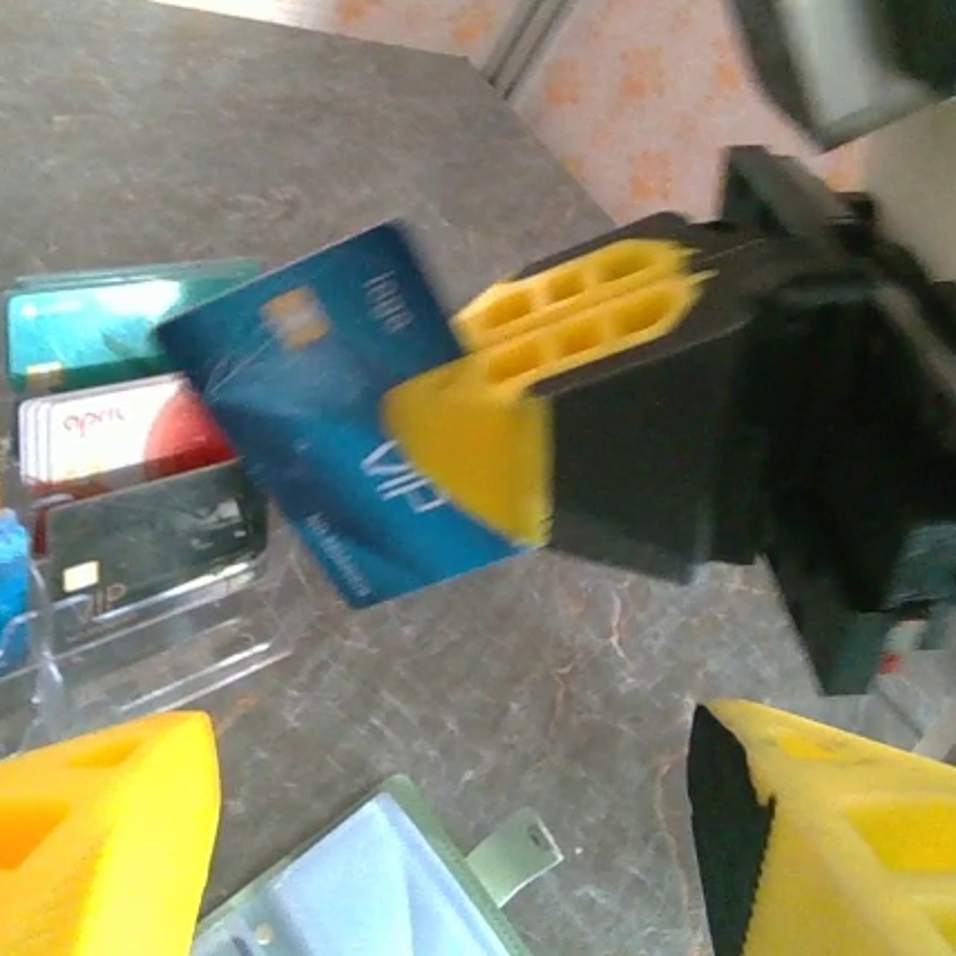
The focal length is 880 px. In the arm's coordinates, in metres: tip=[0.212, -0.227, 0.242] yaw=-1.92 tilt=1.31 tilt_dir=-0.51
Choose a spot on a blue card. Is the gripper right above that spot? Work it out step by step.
Blue card: pixel (320, 423)
Where the gripper would land: below the picture
Offset right in the picture ≈ -0.007 m
Offset up in the picture ≈ 0.084 m
Picture right, in the arm's axes = (cos(yaw), sin(yaw)) = (cos(-1.92), sin(-1.92)) = (-0.342, -0.940)
Picture up, in the arm's axes = (-sin(yaw), cos(yaw)) = (0.940, -0.342)
Move = offset right * picture right + offset up * picture up = -0.007 * (-0.342, -0.940) + 0.084 * (0.940, -0.342) = (0.081, -0.022) m
Goal = tip + move = (0.212, -0.227) + (0.081, -0.022) = (0.293, -0.249) m
Length of the move = sqrt(0.081^2 + (-0.022)^2) = 0.084 m
Lined up (within 0.02 m)? 0.084 >= 0.02, so no
